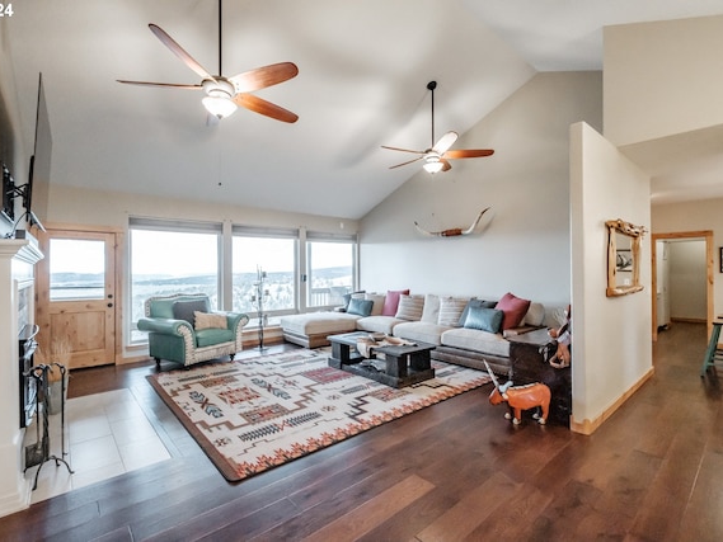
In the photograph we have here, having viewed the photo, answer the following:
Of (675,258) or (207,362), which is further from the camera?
(675,258)

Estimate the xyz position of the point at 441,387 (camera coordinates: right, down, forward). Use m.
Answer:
(0.89, 1.30, 3.94)

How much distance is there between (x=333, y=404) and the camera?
11.4ft

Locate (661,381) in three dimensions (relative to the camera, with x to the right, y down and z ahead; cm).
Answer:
(350, 129, 414)

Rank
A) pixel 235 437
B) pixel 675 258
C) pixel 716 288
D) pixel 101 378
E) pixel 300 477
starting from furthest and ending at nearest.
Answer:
pixel 675 258, pixel 716 288, pixel 101 378, pixel 235 437, pixel 300 477

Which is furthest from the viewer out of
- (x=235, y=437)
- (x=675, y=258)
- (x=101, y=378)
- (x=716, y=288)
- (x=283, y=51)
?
(x=675, y=258)

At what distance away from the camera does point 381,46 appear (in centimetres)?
396

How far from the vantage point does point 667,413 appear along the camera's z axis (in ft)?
10.6

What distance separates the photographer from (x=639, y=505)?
1996 millimetres

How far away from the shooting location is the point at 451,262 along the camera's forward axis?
6232 millimetres

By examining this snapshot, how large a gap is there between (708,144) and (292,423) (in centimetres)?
446

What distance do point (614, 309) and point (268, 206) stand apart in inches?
215

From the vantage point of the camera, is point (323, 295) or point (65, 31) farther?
point (323, 295)

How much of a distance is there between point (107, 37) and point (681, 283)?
11.9 metres

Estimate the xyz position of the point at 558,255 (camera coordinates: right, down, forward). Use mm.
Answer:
(2735, -212, 4925)

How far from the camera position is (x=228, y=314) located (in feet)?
17.4

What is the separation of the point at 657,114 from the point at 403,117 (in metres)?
3.02

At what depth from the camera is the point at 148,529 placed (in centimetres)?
184

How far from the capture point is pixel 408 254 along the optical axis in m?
6.99

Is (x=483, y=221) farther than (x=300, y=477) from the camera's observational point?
Yes

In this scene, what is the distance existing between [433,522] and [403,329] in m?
3.68

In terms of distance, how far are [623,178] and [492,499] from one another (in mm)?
3309

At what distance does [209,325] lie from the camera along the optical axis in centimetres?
501
